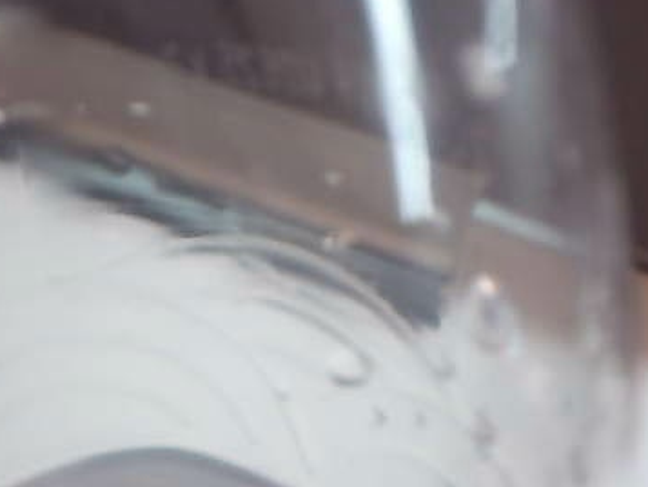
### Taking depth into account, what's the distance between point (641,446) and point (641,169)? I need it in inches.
7.0 inches

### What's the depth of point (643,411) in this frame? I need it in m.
0.467 meters

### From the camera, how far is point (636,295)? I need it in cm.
55.9 centimeters

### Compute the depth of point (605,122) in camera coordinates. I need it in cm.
52.3 centimeters

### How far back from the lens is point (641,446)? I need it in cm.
44.3 centimeters

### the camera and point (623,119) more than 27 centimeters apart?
Yes

